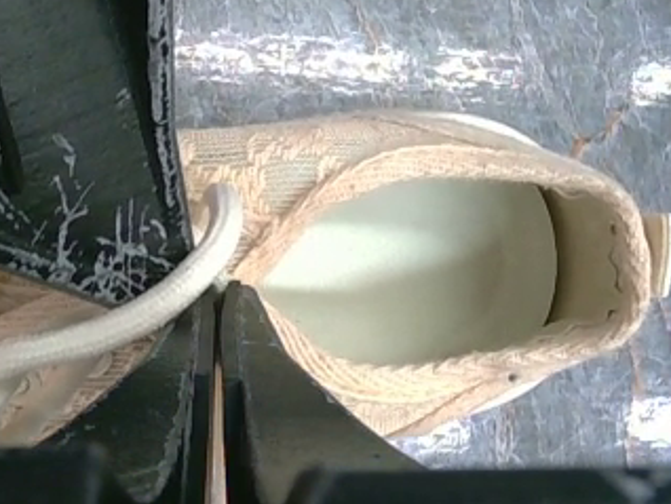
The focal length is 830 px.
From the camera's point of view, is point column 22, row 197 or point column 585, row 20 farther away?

Point column 585, row 20

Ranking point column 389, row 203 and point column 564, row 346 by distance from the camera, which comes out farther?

Point column 389, row 203

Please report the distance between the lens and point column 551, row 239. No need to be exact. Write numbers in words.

One hundred ninety-eight millimetres

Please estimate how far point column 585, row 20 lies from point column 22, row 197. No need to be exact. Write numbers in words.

Two hundred millimetres

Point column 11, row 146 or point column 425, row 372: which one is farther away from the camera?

Point column 425, row 372

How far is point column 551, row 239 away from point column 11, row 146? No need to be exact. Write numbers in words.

One hundred thirty-six millimetres

